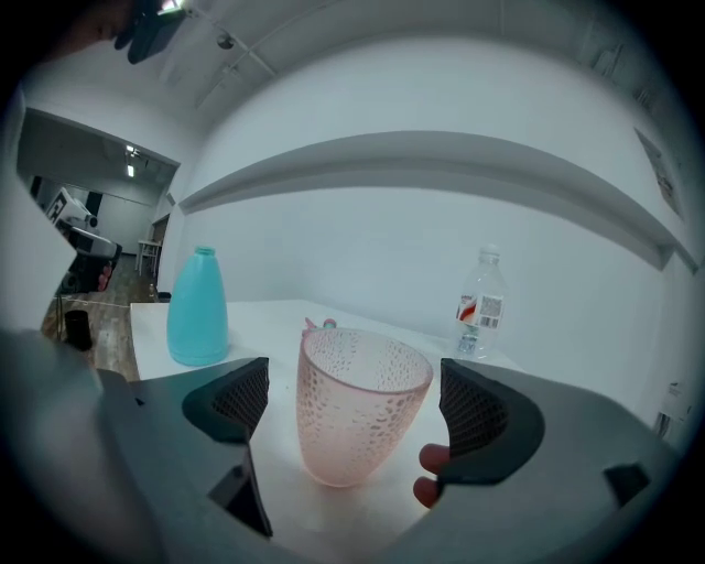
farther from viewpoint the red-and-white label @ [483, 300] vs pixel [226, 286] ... pixel [226, 286]
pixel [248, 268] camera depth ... 101 centimetres
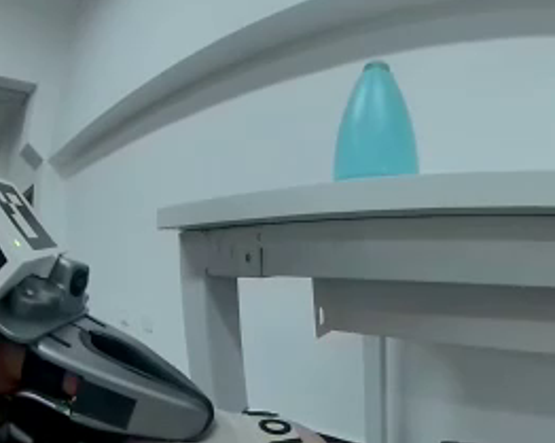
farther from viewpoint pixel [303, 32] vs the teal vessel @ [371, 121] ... pixel [303, 32]
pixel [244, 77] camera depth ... 134 centimetres
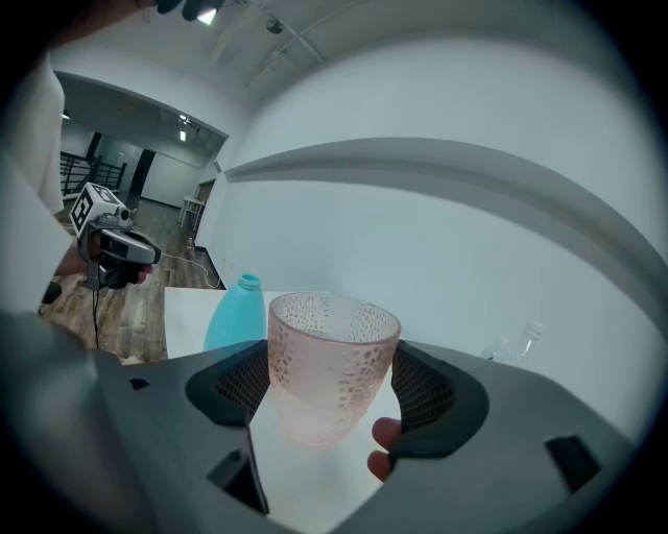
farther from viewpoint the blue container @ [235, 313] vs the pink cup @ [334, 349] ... the blue container
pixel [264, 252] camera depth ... 122 centimetres
